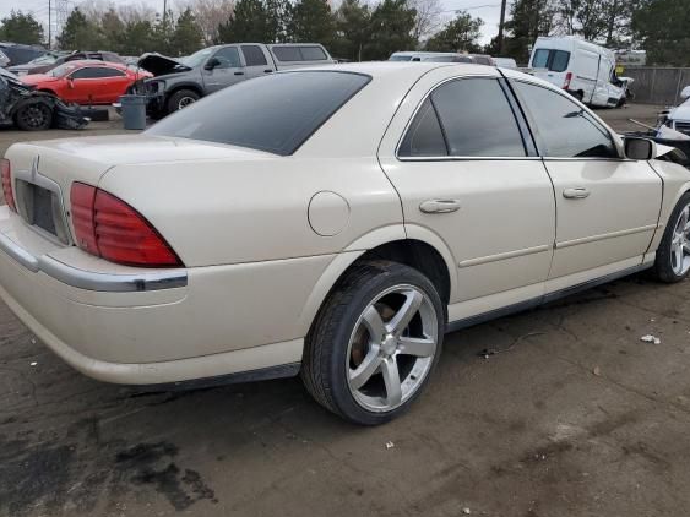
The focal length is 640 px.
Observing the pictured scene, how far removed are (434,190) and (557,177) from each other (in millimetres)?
987

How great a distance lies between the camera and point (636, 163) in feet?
13.7

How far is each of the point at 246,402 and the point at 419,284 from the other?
1025 millimetres

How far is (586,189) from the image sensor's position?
3.65 meters

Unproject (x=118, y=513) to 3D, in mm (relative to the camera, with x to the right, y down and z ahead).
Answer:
(-809, 912, 2306)

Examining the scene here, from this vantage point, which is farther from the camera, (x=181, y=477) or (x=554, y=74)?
(x=554, y=74)

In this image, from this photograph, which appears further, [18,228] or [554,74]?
[554,74]

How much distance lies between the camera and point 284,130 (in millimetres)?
2780

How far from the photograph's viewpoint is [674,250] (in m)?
4.78

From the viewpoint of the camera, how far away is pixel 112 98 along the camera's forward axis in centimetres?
1766

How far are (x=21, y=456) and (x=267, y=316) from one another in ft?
3.91

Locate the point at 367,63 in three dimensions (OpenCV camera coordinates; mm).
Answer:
(126, -1117, 3626)

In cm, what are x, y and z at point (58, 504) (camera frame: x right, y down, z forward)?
(-104, 89, 235)

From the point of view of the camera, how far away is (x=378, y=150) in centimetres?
277

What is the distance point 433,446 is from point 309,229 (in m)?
1.10

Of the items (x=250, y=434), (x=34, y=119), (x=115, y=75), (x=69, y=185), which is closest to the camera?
(x=69, y=185)

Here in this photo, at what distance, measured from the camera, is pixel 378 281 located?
8.79 feet

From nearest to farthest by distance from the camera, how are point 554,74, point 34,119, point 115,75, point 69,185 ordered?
point 69,185 → point 34,119 → point 115,75 → point 554,74

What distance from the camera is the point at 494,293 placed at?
3.32 meters

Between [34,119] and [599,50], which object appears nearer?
[34,119]

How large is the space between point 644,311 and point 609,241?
745mm

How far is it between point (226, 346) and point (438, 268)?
1165 millimetres

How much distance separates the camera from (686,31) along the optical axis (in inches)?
1618
